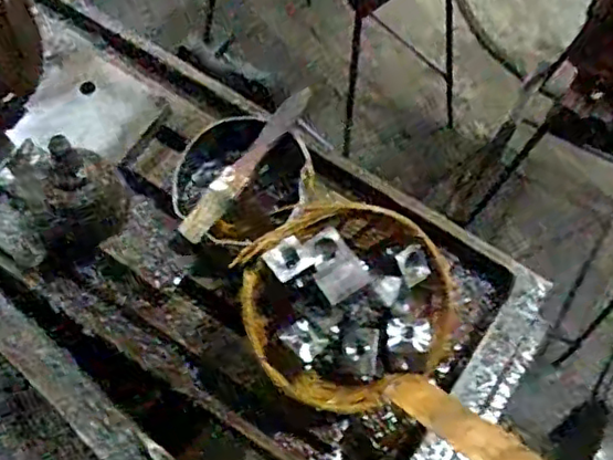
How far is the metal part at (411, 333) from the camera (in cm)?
44.5
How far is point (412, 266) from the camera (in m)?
0.46
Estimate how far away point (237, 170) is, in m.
0.49
